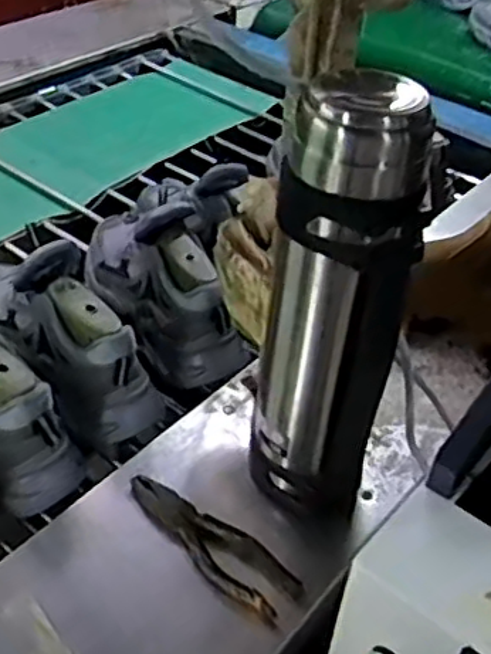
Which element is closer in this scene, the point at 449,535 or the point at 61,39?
the point at 449,535

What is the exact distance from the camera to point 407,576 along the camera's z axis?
0.562 meters

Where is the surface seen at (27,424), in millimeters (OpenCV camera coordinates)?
(-204, 92, 748)

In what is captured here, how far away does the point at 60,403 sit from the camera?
2.852 ft

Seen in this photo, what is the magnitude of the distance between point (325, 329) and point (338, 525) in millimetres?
233

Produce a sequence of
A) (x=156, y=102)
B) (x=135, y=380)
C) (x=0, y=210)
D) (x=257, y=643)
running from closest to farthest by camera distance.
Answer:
1. (x=257, y=643)
2. (x=135, y=380)
3. (x=0, y=210)
4. (x=156, y=102)

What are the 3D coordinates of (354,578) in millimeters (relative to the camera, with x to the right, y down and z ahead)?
(79, 183, 584)

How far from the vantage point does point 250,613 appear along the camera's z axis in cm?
69.5

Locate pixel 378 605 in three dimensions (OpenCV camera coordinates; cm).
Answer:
(9.6, 20.1, 58.0)

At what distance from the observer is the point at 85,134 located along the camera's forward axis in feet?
5.122

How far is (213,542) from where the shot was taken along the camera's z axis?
746 mm

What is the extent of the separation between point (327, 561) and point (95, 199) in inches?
30.72

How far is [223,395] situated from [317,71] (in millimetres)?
397

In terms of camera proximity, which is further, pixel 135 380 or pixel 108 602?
pixel 135 380

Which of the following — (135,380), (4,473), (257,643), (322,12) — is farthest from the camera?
(135,380)

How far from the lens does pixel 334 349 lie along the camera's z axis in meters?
0.661

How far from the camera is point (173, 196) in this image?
110.6 centimetres

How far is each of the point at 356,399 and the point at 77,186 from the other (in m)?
0.884

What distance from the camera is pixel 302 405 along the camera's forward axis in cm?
71.2

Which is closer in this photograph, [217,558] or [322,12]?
[322,12]

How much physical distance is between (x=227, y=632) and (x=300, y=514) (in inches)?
5.51

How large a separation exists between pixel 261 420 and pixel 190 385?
0.692 feet

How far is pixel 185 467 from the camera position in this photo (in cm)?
84.2
